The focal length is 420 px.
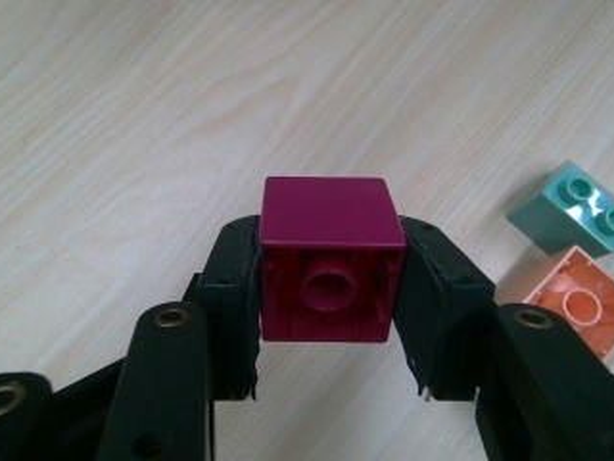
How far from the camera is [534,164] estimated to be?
190 mm

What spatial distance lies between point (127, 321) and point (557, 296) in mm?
166

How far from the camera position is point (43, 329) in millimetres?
169

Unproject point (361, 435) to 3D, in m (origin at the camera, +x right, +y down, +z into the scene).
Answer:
(0.021, 0.077, 0.158)

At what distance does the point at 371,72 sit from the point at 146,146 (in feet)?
0.37

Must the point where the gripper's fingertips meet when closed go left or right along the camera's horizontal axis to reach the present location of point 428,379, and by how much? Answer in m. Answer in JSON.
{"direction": "right", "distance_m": 0.018}

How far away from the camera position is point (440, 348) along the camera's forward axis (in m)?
0.08

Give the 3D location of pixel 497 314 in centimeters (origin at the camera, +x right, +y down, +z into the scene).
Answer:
(3.3, 1.5, 7.3)

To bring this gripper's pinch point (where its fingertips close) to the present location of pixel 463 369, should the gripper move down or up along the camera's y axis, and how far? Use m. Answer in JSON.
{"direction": "down", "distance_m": 0.019}

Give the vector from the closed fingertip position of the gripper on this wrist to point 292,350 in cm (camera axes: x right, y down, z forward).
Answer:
(-1.1, 4.0, 5.3)

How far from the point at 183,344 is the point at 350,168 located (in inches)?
5.45

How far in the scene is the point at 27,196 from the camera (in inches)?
7.30

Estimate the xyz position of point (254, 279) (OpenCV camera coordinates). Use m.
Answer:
(-0.011, 0.010, 0.085)

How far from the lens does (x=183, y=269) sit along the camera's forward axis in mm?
176

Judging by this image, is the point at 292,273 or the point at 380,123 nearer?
the point at 292,273

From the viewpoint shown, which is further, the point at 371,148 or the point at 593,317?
the point at 371,148

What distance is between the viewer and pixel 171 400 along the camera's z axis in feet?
0.18

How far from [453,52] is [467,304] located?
0.562 ft

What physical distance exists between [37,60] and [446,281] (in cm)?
23.0

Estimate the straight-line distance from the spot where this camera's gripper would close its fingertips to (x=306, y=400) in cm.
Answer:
7.5

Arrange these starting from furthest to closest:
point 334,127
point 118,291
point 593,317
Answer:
point 334,127 → point 118,291 → point 593,317

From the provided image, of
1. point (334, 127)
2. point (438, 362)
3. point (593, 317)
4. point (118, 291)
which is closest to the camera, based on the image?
point (438, 362)

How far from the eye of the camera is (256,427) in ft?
0.52

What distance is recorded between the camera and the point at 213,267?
82 mm

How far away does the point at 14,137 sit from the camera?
0.637ft

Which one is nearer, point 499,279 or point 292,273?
point 292,273

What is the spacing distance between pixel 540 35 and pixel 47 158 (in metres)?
0.25
